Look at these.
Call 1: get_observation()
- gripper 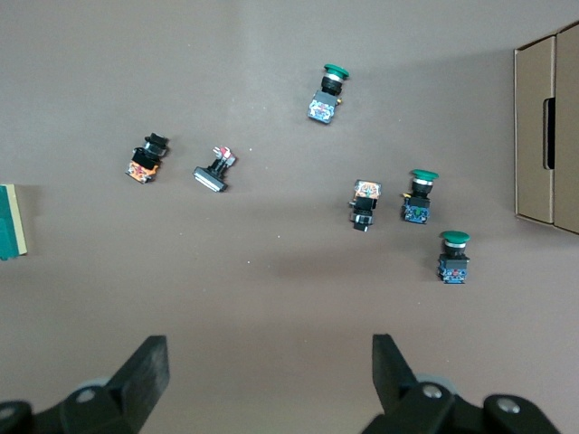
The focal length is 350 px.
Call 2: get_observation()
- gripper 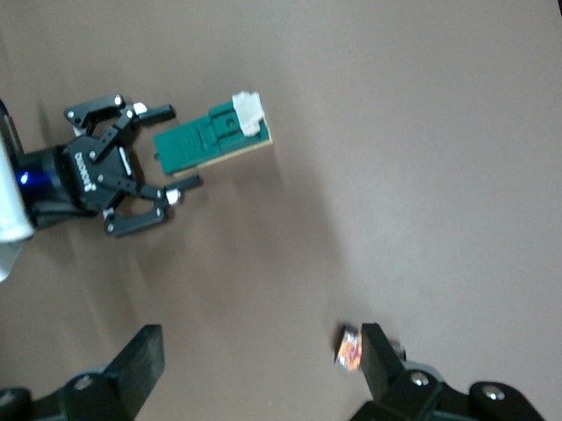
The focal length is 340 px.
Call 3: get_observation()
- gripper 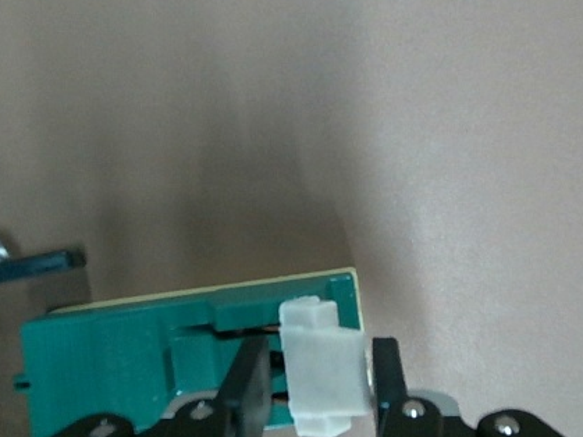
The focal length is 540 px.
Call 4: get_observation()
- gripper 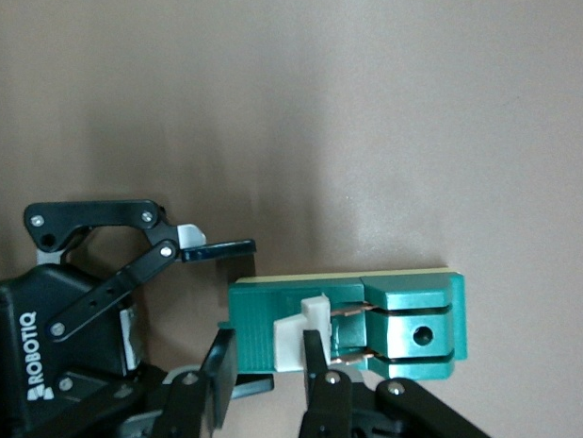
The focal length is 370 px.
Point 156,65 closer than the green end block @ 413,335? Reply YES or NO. NO
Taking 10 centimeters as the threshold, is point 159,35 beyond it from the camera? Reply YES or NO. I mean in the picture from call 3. YES
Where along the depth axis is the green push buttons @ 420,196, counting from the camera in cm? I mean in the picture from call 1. The camera is 53.2 centimeters from the green push buttons @ 420,196.
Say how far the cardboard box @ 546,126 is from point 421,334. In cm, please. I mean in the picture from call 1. 36.7 centimeters or so.
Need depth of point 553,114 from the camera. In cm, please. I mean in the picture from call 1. Depth: 44.0 centimeters.
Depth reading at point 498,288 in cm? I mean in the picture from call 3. Looks like 21.3 centimeters.
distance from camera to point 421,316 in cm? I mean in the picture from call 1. About 59.1 centimeters from the camera.
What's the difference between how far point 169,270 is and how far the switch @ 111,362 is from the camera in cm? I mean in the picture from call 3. My estimate is 3.1 centimeters.
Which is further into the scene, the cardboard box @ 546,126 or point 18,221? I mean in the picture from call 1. point 18,221
